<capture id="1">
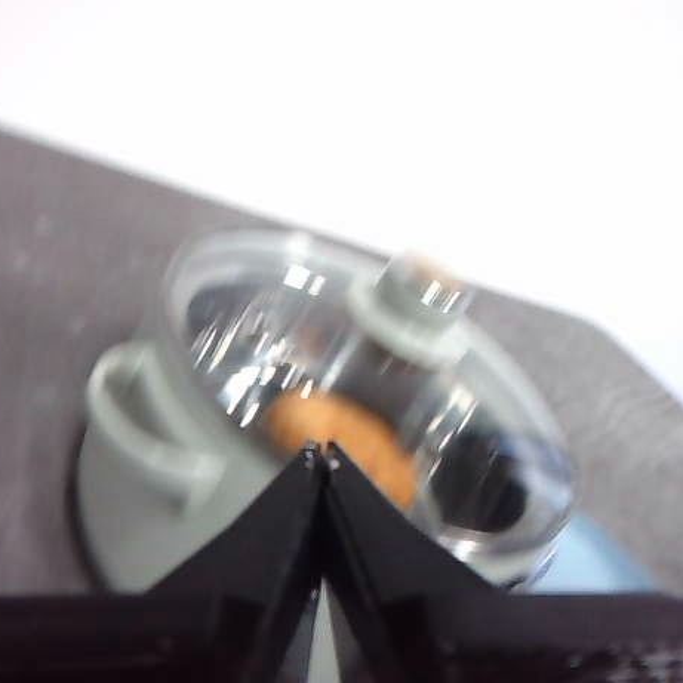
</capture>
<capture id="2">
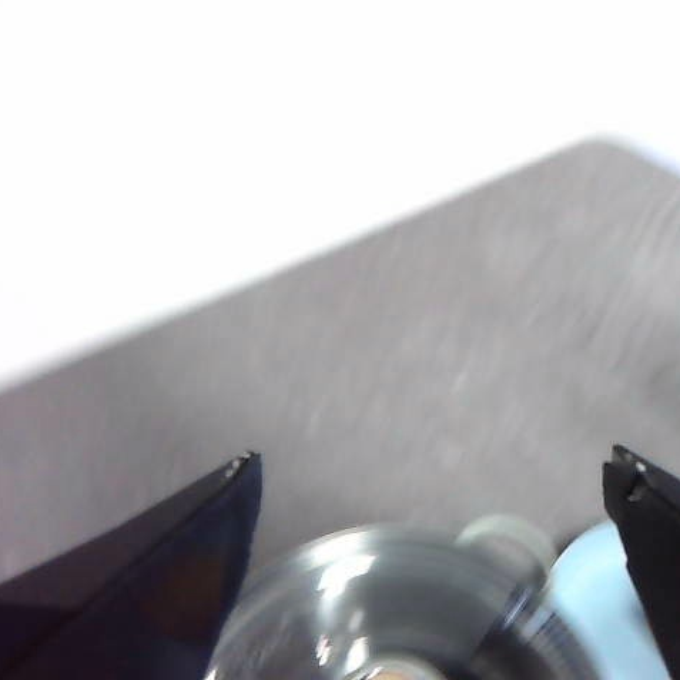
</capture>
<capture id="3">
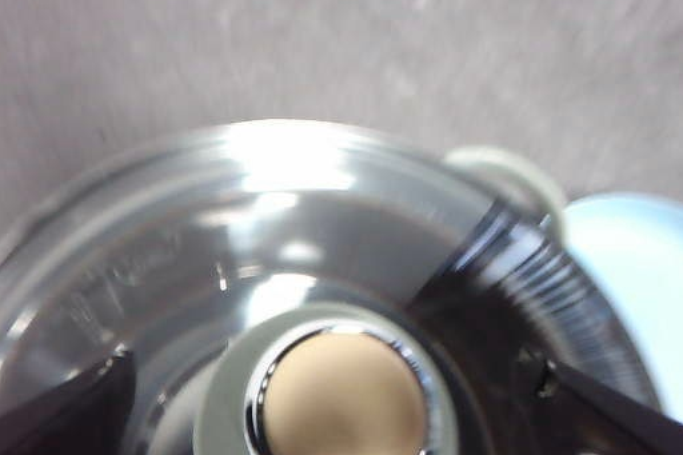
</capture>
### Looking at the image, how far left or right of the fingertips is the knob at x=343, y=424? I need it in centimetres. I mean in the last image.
0.4 cm to the right

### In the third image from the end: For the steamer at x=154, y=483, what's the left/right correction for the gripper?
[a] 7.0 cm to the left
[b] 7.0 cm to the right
a

